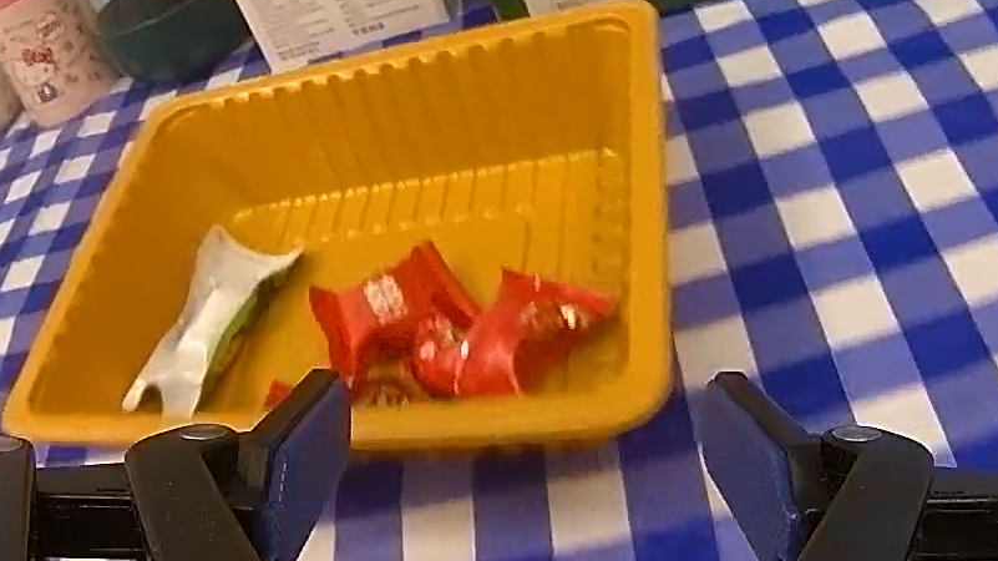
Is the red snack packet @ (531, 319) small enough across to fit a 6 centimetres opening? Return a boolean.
True

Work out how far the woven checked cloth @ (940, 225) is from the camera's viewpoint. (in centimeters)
Roughly 35.3 centimetres.

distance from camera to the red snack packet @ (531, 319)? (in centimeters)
Roughly 34.6 centimetres.

